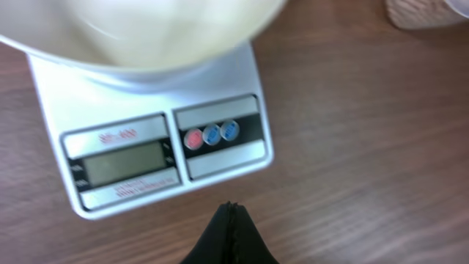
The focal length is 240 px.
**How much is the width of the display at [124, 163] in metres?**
0.02 meters or so.

